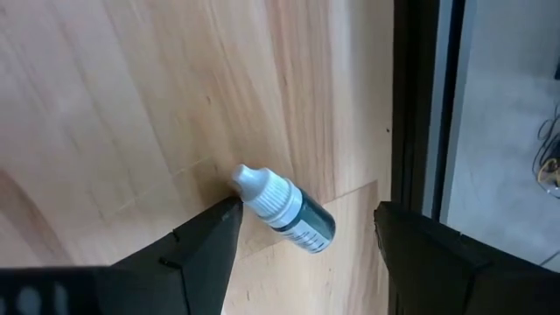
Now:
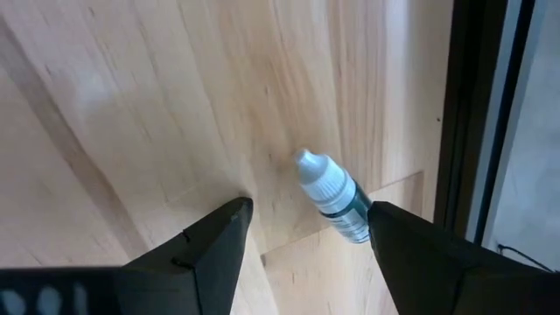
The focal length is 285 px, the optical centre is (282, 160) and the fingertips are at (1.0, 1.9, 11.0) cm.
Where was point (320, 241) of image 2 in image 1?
[275, 255]
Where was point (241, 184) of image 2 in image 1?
[185, 198]
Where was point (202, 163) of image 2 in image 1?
[140, 174]
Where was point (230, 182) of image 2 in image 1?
[173, 196]
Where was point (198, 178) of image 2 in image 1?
[136, 192]
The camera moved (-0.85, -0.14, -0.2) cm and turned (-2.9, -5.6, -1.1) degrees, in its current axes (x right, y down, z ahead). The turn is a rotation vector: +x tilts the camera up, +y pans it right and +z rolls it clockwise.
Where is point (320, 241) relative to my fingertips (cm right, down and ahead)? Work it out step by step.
Same point in image 1: (275, 255)
Lens distortion: small
Without the rotation = (275, 255) rotated by (2.9, 5.6, 1.1) degrees = (301, 240)
Shift in x = 301 − 320 = -19 px
Pixels from centre = 301 − 282 = 19 px
Depth = (focal length × move right − pixels from centre × move ahead) / shift = (285 × (-0.85) − 19 × (-0.2)) / (-19) = (-242.25 − (-3.8)) / (-19) = -238.45 / (-19) = 12.5 cm
Right of the camera = (x − centre x) × depth / focal length = (320 − 282) × 12.5 / 285 = 1.7 cm
Down from the camera = (y − centre y) × depth / focal length = (241 − 160) × 12.5 / 285 = 3.6 cm
From the fingertips = (right, down, depth) − fingertips = (1.7, 3.6, 12.5) − (1.0, 1.9, 11.0) = (0.7, 1.7, 1.5) cm
Is that point where the fingertips would close? no
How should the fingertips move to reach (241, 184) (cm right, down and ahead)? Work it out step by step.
Same point in image 1: (185, 198)
Lens distortion: small
Without the rotation = (185, 198) rotated by (2.9, 5.6, 1.1) degrees = (215, 181)
Shift in x = 215 − 241 = -26 px
Pixels from centre = 215 − 282 = -67 px
Depth = (focal length × move right − pixels from centre × move ahead) / shift = (285 × (-0.85) − (-67) × (-0.2)) / (-26) = (-242.25 − 13.4) / (-26) = -255.65 / (-26) = 9.8 cm
Right of the camera = (x − centre x) × depth / focal length = (241 − 282) × 9.8 / 285 = -1.4 cm
Down from the camera = (y − centre y) × depth / focal length = (184 − 160) × 9.8 / 285 = 0.8 cm
From the fingertips = (right, down, depth) − fingertips = (-1.4, 0.8, 9.8) − (1.0, 1.9, 11.0) = (-2.4, -1.1, -1.2) cm
Is that point where the fingertips would close? maybe
